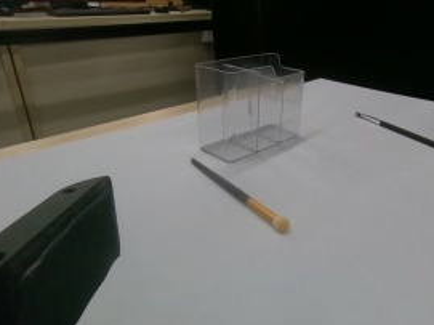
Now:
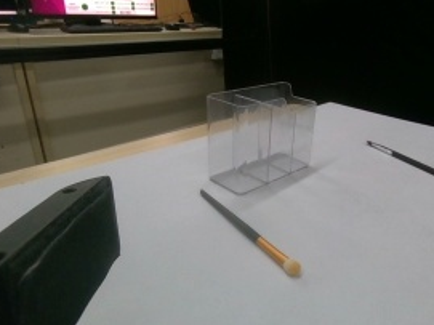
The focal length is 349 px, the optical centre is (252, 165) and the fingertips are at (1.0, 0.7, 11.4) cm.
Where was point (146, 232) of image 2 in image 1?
[138, 198]
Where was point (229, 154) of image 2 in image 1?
[219, 126]
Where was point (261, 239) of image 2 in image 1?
[251, 200]
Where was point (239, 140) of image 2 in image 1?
[229, 112]
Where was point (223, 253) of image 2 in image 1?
[214, 214]
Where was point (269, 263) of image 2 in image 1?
[259, 221]
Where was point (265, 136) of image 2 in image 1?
[254, 108]
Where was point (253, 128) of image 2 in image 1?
[242, 102]
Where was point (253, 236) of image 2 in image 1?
[243, 198]
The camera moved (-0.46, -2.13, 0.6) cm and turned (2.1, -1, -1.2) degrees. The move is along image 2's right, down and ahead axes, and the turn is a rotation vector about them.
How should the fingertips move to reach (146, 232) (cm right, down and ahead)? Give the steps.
Same point in image 1: (138, 198)
Lens distortion: small
With the camera's turn undone = (138, 198) rotated by (-2.1, 1, 1.2) degrees = (143, 208)
Shift in y = 208 - 232 = -24 px
Pixels from centre = 208 - 165 = 43 px
Depth = (focal length · move down - pixels from centre · move ahead) / shift = (349 · (-2.13) - 43 · 0.6) / (-24) = (-743.37 - 25.8) / (-24) = -769.17 / (-24) = 32.0 cm
Right of the camera = (x - centre x) · depth / focal length = (146 - 252) · 32.0 / 349 = -9.7 cm
Down from the camera = (y - centre y) · depth / focal length = (232 - 165) · 32.0 / 349 = 6.1 cm
Offset = (right, down, depth) - fingertips = (-9.7, 6.1, 32.0) - (1.0, 0.7, 11.4) = (-10.7, 5.4, 20.6) cm
Would closing now pinch that exact spot? no
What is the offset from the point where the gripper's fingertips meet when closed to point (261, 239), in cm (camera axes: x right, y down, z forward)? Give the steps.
Same point in image 1: (251, 200)
Lens distortion: small
With the camera's turn undone = (251, 200) rotated by (-2.1, 1, 1.2) degrees = (256, 213)
Shift in y = 213 - 239 = -26 px
Pixels from centre = 213 - 165 = 48 px
Depth = (focal length · move down - pixels from centre · move ahead) / shift = (349 · (-2.13) - 48 · 0.6) / (-26) = (-743.37 - 28.8) / (-26) = -772.17 / (-26) = 29.7 cm
Right of the camera = (x - centre x) · depth / focal length = (261 - 252) · 29.7 / 349 = 0.8 cm
Down from the camera = (y - centre y) · depth / focal length = (239 - 165) · 29.7 / 349 = 6.3 cm
Offset = (right, down, depth) - fingertips = (0.8, 6.3, 29.7) - (1.0, 0.7, 11.4) = (-0.2, 5.6, 18.3) cm
Would closing now pinch that exact spot? no
